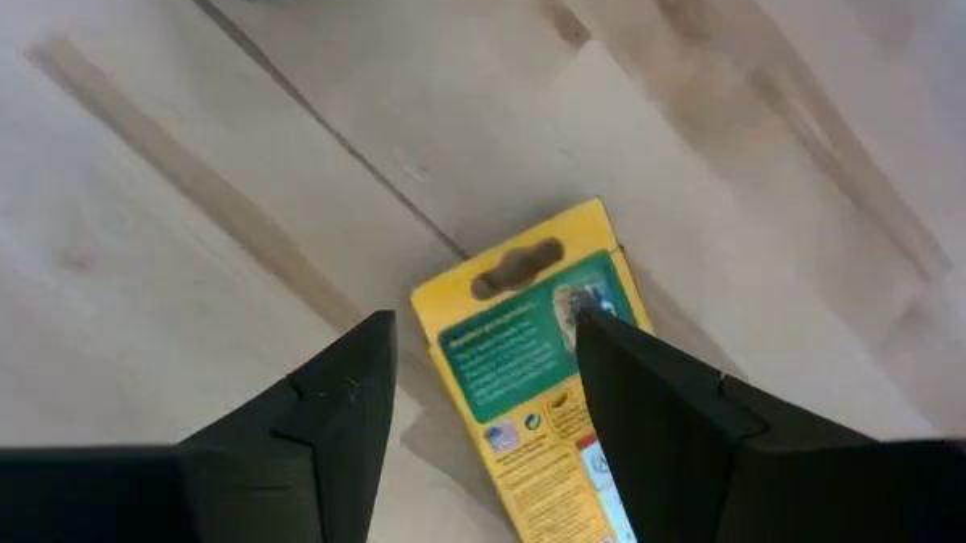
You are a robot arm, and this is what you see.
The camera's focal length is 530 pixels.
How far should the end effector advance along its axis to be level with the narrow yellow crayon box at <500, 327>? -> 58mm
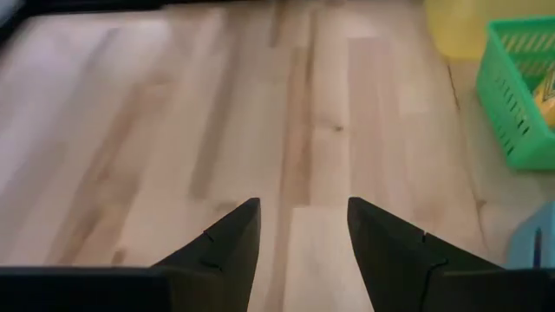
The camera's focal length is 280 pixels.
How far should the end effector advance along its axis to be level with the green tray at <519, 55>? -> 147mm
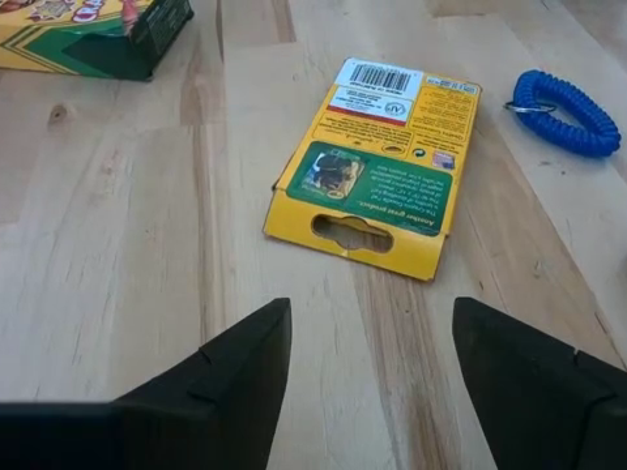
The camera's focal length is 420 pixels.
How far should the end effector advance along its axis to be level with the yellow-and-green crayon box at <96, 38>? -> 131mm
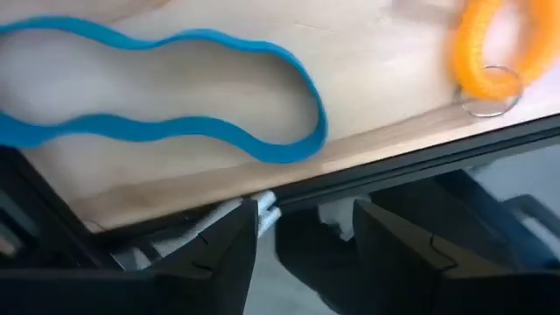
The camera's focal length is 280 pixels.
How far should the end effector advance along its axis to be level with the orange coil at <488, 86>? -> 37mm
